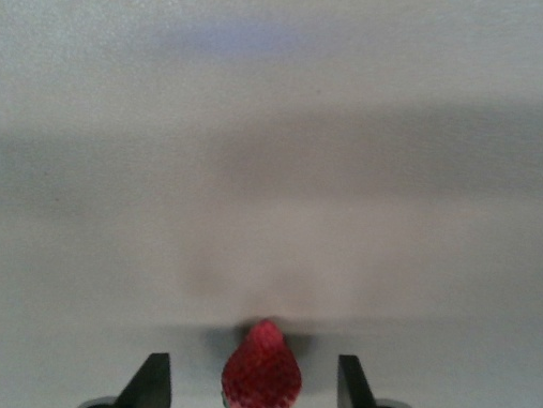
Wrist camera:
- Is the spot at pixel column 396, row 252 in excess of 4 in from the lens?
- Yes
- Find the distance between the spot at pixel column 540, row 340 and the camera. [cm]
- 16.5 cm, roughly.
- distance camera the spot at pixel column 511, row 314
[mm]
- 162 mm or so.
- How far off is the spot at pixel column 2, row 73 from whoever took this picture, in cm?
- Close to 14.4 cm.
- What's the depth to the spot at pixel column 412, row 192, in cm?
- Looks like 14.8 cm.
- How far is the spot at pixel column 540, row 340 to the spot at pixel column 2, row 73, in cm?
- My estimate is 22.8 cm.
